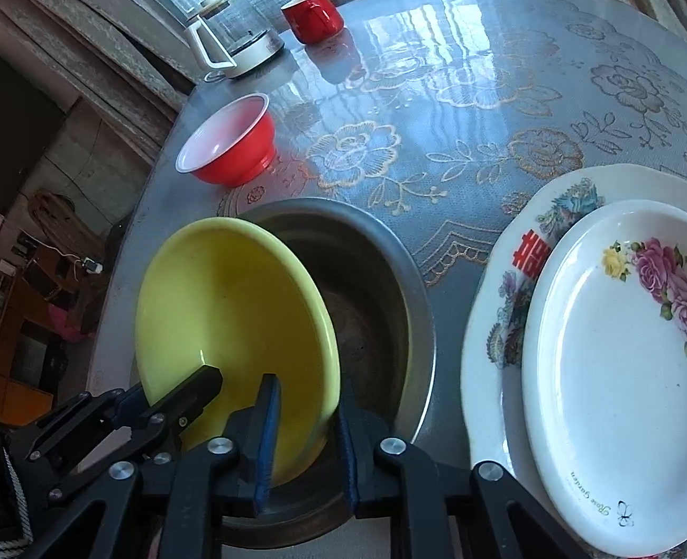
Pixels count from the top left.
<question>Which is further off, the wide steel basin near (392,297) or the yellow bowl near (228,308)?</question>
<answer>yellow bowl</answer>
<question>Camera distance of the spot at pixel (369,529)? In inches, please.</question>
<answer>4.9</answer>
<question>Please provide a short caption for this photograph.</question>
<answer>A robotic gripper holds a yellow bowl over a metal basin on a table set with dishes.</answer>
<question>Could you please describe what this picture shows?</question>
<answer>A black gripper holds a yellow bowl above a metal basin on a table with a shiny floral covering, alongside a red bowl, a red mug, a glass pitcher and decorated white plates.</answer>
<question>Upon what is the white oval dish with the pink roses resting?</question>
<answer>On another patterned plate</answer>
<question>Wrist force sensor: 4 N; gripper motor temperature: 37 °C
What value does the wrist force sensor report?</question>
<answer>The wrist force sensor reports 4 N.</answer>
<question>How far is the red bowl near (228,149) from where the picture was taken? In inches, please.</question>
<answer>9.8</answer>
